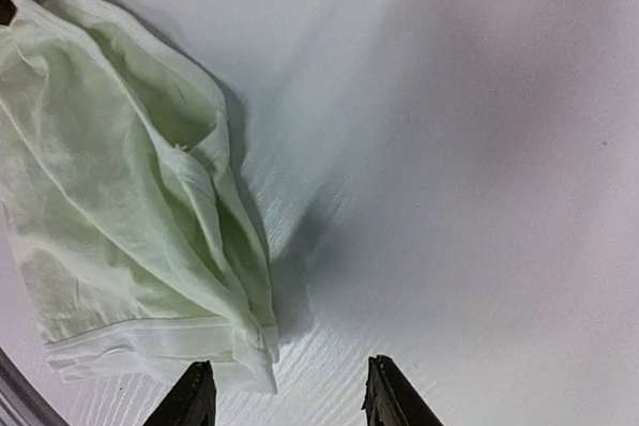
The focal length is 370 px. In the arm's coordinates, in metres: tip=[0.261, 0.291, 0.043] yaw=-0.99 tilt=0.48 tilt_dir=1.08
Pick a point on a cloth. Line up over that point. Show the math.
Cloth: at (108, 181)
Spot straight below the gripper: (319, 317)
Gap right in the image ≈ -0.079 m
Gap up in the image ≈ 0.056 m
Image right, in the arm's axes = (cos(yaw), sin(yaw)) = (cos(-0.99), sin(-0.99)) = (0.549, -0.836)
Image up, in the arm's axes = (-sin(yaw), cos(yaw)) = (0.836, 0.549)
Move = gap right × image right + gap up × image up = -0.079 × (0.549, -0.836) + 0.056 × (0.836, 0.549) = (0.003, 0.097) m
Goal = tip + move = (0.261, 0.291) + (0.003, 0.097) = (0.264, 0.388) m
Length of the move = √(0.003² + 0.097²) = 0.097 m
Lined up before the move (within 0.02 m)? 0.097 ≥ 0.02, so no
